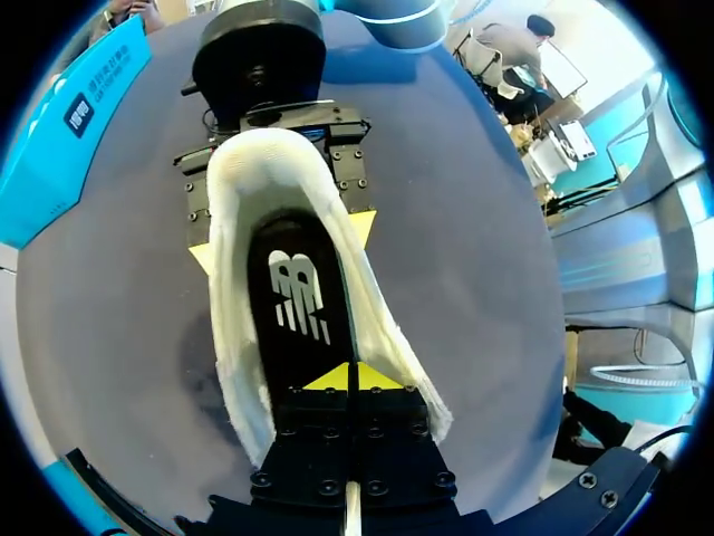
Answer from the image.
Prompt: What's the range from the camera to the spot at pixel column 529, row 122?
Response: Around 51.2 inches

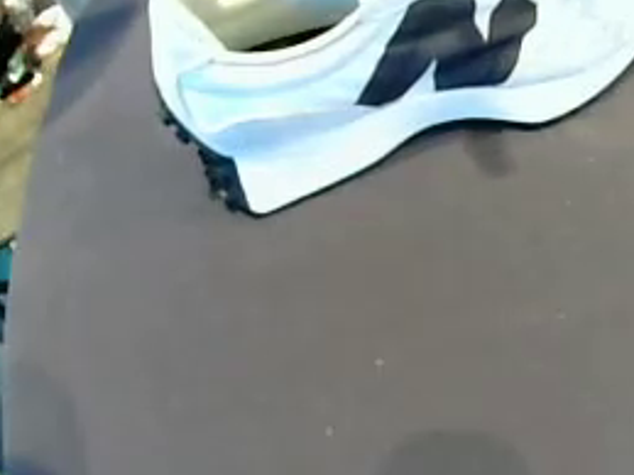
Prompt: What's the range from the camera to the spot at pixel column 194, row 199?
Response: Around 11.6 inches

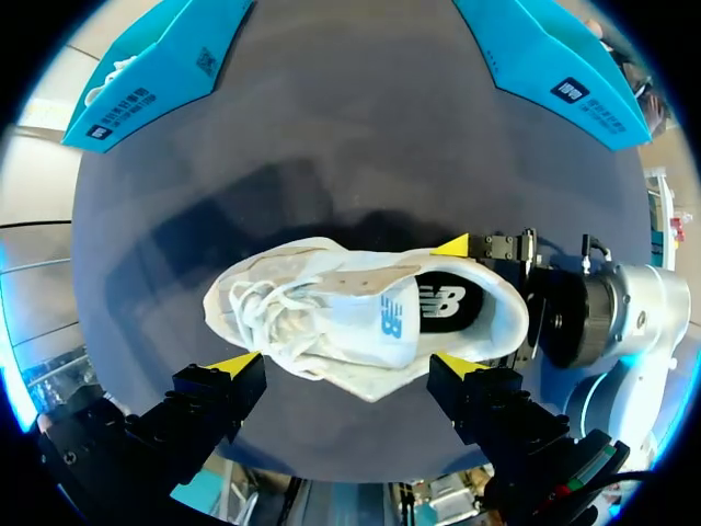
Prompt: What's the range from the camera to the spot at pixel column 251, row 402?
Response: Around 3.4 inches

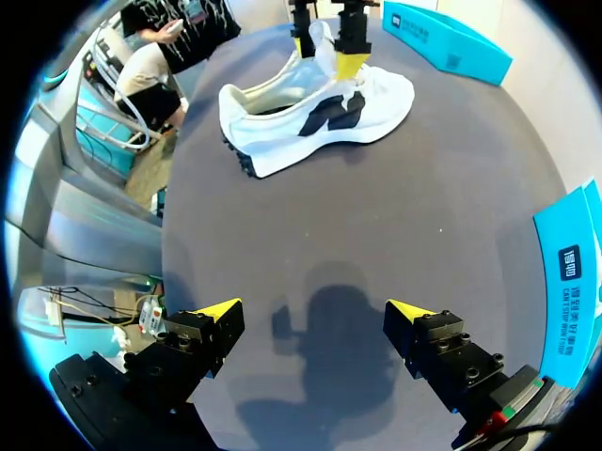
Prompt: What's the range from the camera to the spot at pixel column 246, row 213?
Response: Around 9.7 inches

